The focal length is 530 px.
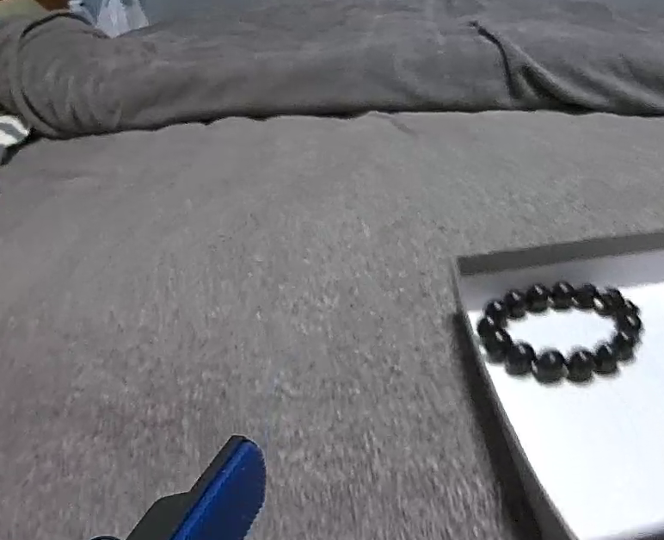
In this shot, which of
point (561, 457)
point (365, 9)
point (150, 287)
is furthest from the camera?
point (365, 9)

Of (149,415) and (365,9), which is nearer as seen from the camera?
(149,415)

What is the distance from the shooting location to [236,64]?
82.3 centimetres

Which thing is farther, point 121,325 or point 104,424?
point 121,325

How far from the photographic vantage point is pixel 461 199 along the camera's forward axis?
1.443ft

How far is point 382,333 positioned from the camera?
293mm

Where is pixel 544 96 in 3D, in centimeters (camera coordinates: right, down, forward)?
(28.6, -24.8, 67.2)

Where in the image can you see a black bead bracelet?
(560,331)

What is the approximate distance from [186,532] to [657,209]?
423 mm

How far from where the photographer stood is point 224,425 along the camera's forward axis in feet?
0.81

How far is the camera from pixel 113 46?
41.88 inches

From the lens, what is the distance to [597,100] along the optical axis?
25.52 inches

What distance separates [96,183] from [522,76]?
59.4 cm

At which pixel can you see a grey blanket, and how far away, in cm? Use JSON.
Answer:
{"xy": [216, 326], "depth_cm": 32.7}

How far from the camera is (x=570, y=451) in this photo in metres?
0.19

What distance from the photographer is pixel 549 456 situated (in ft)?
0.63

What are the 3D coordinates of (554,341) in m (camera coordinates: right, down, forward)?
(0.114, 0.037, 0.256)

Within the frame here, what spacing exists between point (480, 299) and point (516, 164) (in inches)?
10.45

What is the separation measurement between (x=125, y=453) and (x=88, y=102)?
86.7 centimetres
